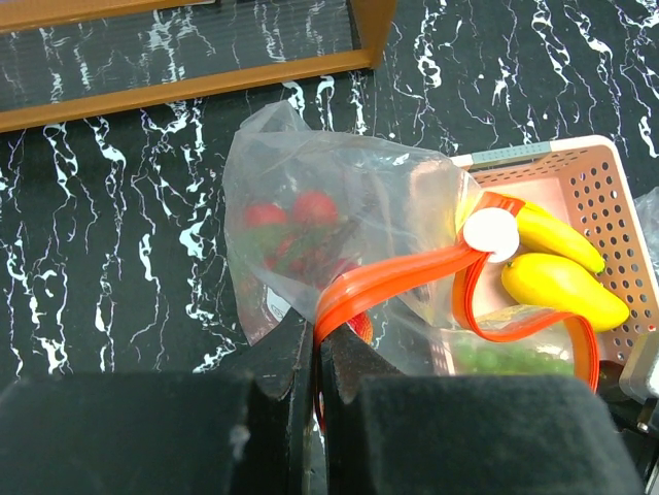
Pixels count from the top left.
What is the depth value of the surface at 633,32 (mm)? 502 millimeters
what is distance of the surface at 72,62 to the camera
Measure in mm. 478 millimeters
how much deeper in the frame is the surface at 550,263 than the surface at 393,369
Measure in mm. 319 millimeters
